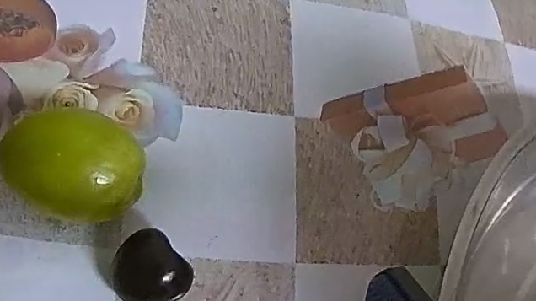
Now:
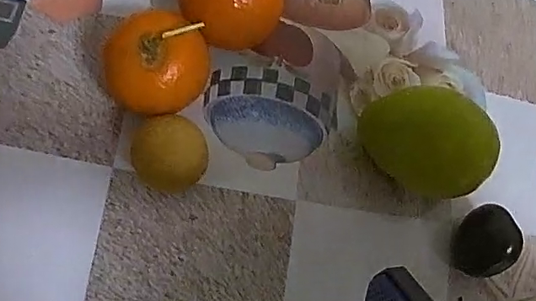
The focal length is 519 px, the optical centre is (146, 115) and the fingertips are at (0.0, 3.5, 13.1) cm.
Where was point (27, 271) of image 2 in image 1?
out of view
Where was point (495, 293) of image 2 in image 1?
out of view
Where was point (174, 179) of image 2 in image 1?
out of view
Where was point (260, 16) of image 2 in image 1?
out of view
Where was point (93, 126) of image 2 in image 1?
out of view
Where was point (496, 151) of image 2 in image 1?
[138, 170]
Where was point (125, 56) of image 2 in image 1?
out of view
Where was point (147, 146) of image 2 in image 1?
out of view
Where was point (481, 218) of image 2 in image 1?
[136, 243]
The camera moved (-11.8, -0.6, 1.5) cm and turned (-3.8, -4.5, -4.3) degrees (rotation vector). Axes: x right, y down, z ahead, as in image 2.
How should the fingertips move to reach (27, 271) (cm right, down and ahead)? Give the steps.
Same point in image 1: out of view, so can't triangulate
Depth: about 16.9 cm
Right of the camera: about -4.1 cm
Down from the camera: about 5.4 cm
Offset = (right, down, depth) - fingertips = (-4.1, 5.4, 16.9) - (0.0, 3.5, 13.1) = (-4.1, 1.9, 3.8) cm
Between the fingers? no
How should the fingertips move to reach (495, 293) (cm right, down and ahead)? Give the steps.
Same point in image 1: out of view, so can't triangulate
Depth: about 16.3 cm
Right of the camera: about 13.8 cm
Down from the camera: about 7.1 cm
Offset = (right, down, depth) - fingertips = (13.8, 7.1, 16.3) - (0.0, 3.5, 13.1) = (13.8, 3.6, 3.2) cm
Between the fingers? no
